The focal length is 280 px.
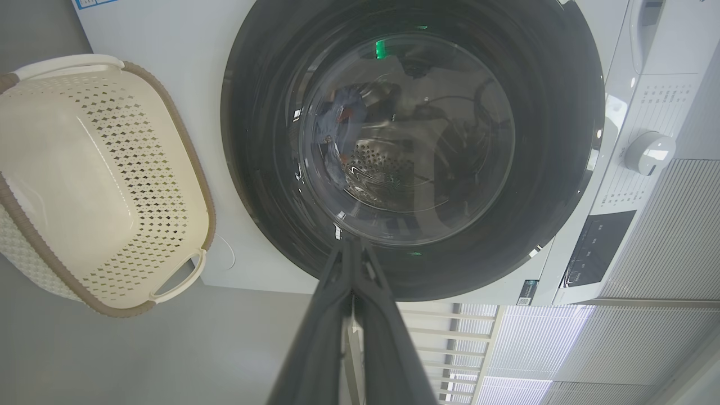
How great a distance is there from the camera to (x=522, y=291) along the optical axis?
1.482 ft

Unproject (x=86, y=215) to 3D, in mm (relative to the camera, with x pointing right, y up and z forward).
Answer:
(-421, -30, 404)

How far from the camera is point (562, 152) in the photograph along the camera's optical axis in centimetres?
31.5

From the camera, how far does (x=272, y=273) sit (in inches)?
21.42

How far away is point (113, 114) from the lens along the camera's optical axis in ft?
1.31

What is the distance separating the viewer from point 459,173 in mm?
411

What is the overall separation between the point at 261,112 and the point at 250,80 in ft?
0.13

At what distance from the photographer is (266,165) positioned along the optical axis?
1.277 feet

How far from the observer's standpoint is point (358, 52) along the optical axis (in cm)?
35.0

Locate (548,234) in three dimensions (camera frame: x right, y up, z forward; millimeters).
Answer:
(239, -50, 353)

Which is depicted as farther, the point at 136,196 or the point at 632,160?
the point at 136,196

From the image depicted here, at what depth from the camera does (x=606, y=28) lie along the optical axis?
27.0cm

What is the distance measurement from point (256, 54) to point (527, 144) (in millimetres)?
347

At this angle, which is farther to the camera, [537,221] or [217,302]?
[217,302]

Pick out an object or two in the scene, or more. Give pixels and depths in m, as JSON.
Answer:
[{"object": "control dial", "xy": [649, 153], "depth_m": 0.311}]

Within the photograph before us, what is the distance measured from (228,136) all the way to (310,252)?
20.8cm

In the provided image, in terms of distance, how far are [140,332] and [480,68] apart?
2.227ft
